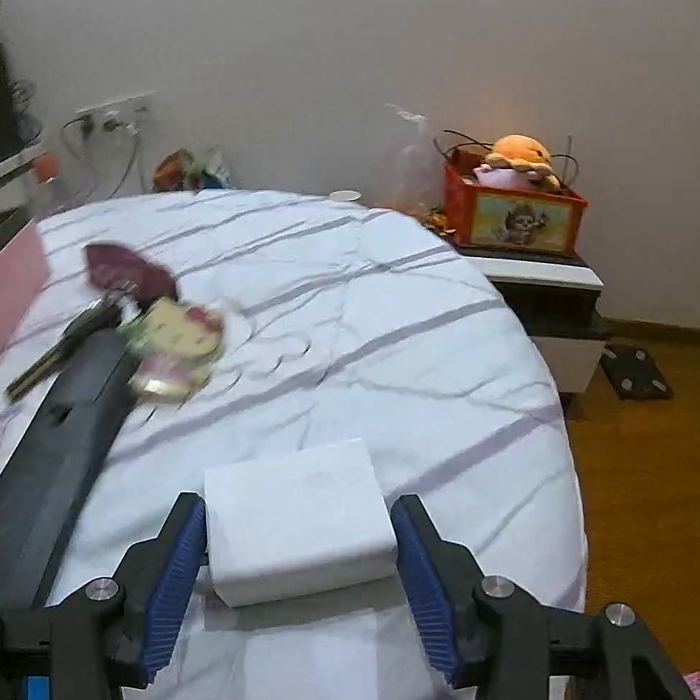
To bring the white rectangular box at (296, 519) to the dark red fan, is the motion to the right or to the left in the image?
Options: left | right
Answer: left
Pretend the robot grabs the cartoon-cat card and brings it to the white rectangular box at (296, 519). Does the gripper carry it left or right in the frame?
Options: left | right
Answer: right
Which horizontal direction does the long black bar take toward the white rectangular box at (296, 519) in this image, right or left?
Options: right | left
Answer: right
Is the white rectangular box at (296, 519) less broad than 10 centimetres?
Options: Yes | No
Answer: Yes
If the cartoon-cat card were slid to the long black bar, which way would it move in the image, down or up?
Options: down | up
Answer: down
